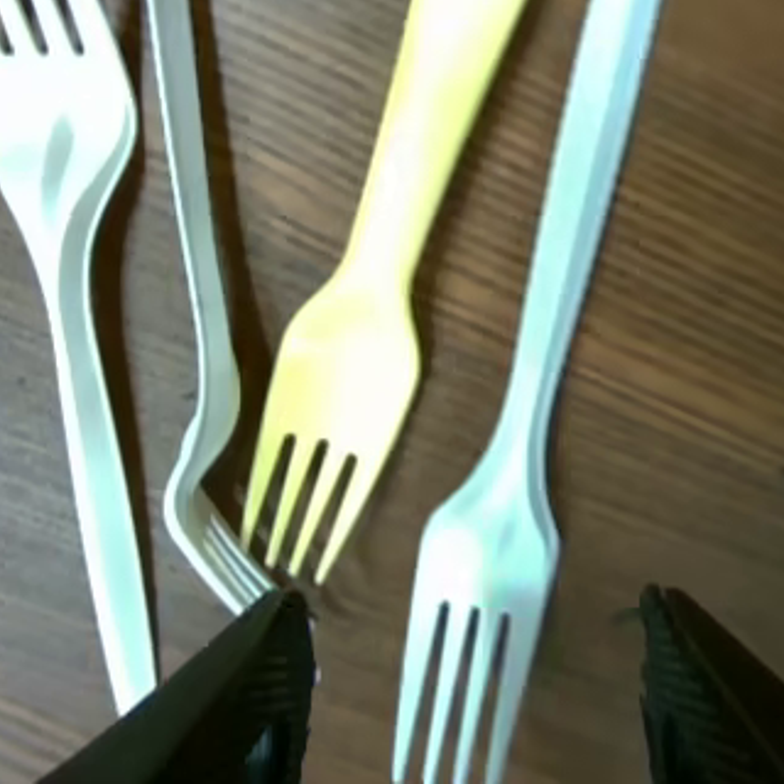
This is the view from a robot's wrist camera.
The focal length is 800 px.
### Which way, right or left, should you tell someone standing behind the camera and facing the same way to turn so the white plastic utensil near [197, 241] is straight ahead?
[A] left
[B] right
A

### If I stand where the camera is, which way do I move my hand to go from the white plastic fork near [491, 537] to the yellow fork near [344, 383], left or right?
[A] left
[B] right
A

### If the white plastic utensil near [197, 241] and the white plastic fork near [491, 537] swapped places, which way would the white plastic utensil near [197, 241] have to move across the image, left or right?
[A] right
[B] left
A

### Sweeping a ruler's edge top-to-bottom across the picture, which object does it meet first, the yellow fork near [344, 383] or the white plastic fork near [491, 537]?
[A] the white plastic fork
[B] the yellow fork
B

